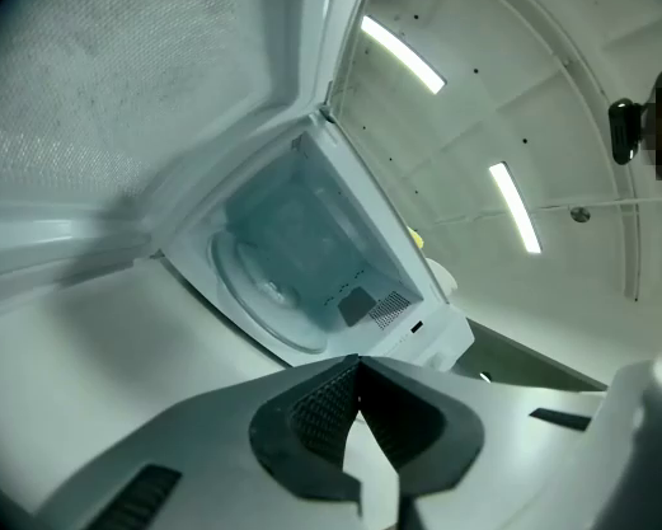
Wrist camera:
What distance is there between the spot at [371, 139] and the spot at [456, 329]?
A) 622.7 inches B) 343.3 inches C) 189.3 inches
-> C
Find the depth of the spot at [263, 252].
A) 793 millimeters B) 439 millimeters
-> B
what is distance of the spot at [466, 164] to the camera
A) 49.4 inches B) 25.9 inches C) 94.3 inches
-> C
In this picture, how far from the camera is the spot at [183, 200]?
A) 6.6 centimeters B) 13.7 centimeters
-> B
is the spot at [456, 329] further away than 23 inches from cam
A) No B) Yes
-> A
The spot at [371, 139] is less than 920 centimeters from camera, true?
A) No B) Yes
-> B
